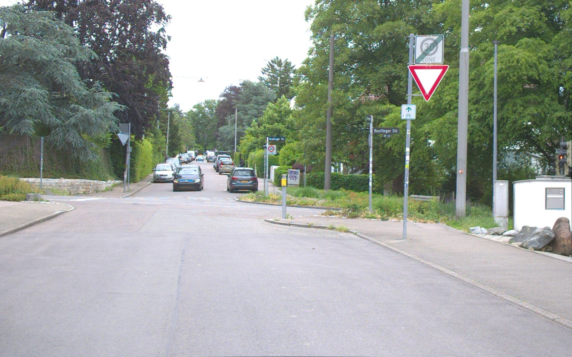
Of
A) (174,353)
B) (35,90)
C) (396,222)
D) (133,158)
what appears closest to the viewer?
(174,353)

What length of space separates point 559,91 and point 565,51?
1.91 m

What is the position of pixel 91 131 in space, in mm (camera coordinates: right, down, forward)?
(-11095, -2505, 58686)

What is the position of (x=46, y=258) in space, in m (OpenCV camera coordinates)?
(-3.79, 1.32, 16.33)

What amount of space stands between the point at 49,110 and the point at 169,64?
20826 mm

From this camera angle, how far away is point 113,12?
69956 millimetres

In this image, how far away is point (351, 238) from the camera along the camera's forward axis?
72.9 ft

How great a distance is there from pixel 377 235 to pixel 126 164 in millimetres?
57534

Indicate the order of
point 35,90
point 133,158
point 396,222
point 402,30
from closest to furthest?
point 396,222
point 35,90
point 402,30
point 133,158

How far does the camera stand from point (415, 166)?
56010 mm

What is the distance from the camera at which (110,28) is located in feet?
235

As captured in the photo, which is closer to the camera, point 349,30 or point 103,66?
point 349,30

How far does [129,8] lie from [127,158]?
43.1ft

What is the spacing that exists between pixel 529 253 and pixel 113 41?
57468 millimetres

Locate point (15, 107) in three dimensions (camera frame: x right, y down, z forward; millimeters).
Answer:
(-14332, -3588, 54397)

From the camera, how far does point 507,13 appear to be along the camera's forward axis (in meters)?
45.3

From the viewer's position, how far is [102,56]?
60.5 metres

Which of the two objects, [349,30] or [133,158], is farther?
[133,158]

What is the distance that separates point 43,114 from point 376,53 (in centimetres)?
1863

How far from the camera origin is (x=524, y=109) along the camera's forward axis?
4242cm

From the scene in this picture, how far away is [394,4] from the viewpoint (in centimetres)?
5951

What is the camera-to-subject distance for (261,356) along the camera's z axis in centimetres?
812
